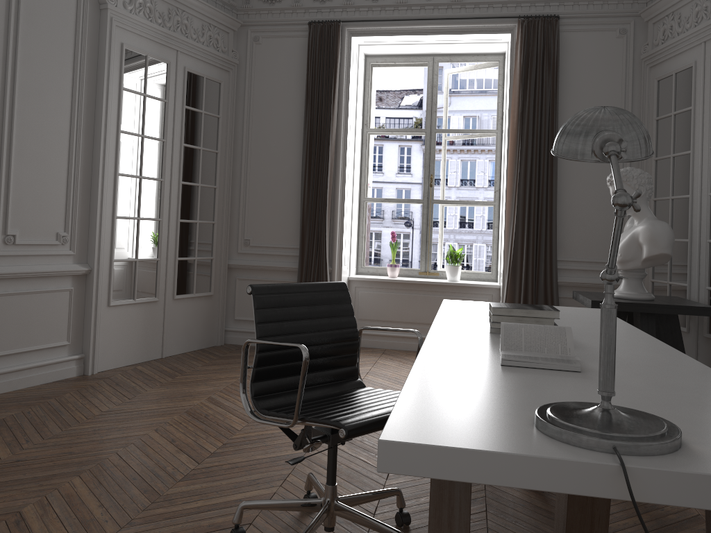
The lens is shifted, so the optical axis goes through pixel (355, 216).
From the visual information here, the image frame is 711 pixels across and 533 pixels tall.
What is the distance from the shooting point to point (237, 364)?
5096 millimetres

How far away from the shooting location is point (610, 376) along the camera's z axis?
3.96ft

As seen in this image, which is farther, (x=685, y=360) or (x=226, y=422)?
(x=226, y=422)

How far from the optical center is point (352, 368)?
2.48 metres

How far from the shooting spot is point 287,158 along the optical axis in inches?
234

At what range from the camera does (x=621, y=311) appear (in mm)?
4293

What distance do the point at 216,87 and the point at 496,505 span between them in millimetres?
4420

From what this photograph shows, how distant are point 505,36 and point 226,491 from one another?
470cm

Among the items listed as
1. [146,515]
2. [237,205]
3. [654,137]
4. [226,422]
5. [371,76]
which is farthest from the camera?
[371,76]

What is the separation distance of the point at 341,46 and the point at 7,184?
3.15 m

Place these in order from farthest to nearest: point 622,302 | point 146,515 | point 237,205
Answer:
point 237,205 → point 622,302 → point 146,515

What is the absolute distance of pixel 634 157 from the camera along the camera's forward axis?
53.0 inches

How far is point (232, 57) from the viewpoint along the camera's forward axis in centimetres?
592

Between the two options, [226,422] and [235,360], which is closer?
[226,422]

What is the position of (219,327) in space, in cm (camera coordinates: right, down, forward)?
(-130, 106, 586)

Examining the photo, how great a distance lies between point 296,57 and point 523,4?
7.13 feet

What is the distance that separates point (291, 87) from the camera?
19.6 feet

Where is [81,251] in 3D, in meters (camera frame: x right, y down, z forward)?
(-2.01, 0.26, 4.51)

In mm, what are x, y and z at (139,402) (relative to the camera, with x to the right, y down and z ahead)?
(-1359, 1174, 3869)

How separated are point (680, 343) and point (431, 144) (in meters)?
3.05

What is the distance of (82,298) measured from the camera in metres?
4.53

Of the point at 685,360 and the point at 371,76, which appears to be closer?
the point at 685,360

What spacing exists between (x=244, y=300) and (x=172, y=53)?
238 cm
